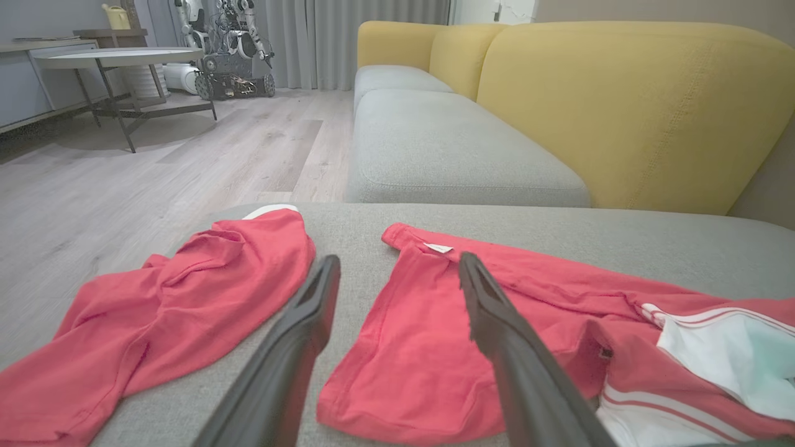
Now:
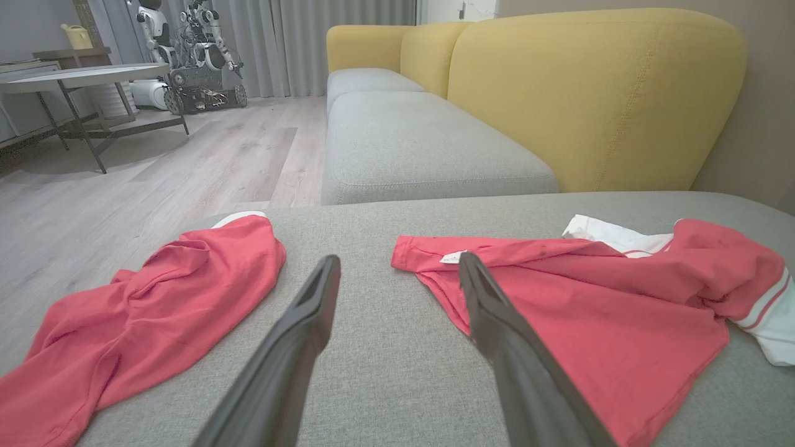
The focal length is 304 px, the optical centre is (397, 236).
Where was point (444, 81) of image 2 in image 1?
[474, 83]
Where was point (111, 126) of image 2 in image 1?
[143, 107]
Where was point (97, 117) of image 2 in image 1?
[129, 96]
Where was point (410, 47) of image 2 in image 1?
[442, 47]
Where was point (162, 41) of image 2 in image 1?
[197, 26]
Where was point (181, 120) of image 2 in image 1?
[210, 106]
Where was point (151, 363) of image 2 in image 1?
[181, 353]
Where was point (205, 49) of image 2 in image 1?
[238, 37]
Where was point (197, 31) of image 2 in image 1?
[232, 19]
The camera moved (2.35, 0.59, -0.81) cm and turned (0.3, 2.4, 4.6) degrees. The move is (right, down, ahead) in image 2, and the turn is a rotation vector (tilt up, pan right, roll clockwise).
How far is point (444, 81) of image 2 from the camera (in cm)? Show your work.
Match in image 1: (474, 83)
Lens distortion: small
Corrected for the turn = (474, 83) rotated by (-0.3, -2.4, -4.6) degrees = (448, 81)
Shift in x = 448 - 444 = 4 px, too small to triangulate
Estimated depth ≈ 160.3 cm
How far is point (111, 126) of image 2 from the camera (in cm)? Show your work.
Match in image 1: (143, 107)
Lens distortion: too large to triangulate
Estimated depth ≈ 229.8 cm
